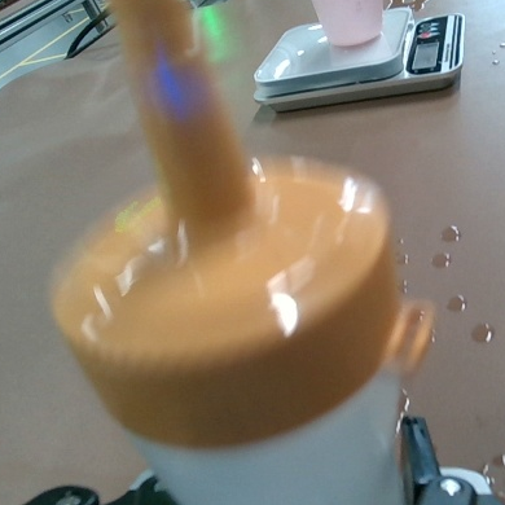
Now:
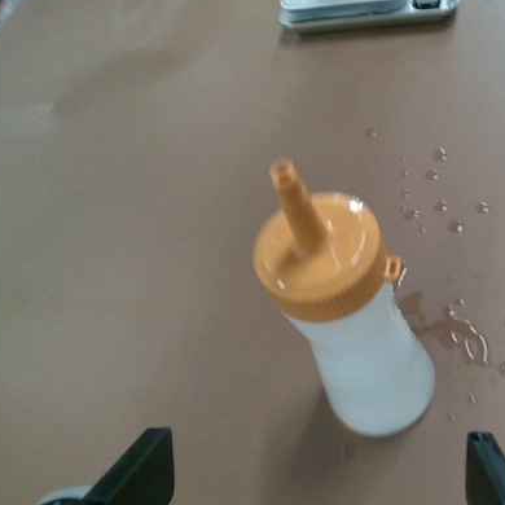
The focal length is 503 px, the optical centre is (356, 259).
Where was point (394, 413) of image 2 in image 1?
out of view
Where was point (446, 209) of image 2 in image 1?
[465, 307]
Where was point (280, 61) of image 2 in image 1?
[252, 139]
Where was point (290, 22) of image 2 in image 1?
[265, 97]
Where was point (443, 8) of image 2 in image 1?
[444, 71]
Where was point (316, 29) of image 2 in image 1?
[296, 104]
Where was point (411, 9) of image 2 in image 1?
[406, 75]
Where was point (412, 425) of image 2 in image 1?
out of view
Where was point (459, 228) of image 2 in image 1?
[488, 336]
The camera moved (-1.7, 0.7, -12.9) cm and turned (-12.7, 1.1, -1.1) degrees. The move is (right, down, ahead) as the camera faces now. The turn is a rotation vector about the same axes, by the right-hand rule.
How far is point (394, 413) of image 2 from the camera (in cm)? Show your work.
In image 1: out of view, so can't triangulate
Depth ~ 29.1 cm
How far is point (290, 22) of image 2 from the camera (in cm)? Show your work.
In image 1: (265, 97)
Lens distortion: small
With the camera's turn undone = (265, 97) rotated by (12.7, -1.1, 1.1) degrees = (249, -41)
Parallax in y = -41 - 22 = -63 px
Pixels from centre = -41 - 259 = -300 px
Depth = (focal length * move down - pixels from centre * move ahead) / parallax = (503 * 0.7 - (-300) * (-12.9)) / (-63) = (352.1 - 3870) / (-63) = -3517.9 / (-63) = 55.8 cm
